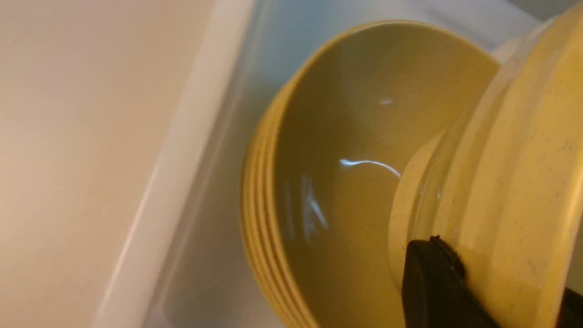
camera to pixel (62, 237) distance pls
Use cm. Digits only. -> 32.0
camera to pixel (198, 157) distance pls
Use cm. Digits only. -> 35.4
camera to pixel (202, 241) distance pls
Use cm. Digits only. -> 34.0
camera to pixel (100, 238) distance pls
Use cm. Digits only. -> 32.7
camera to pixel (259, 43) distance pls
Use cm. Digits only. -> 38.9
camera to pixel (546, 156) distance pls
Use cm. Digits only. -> 8.7
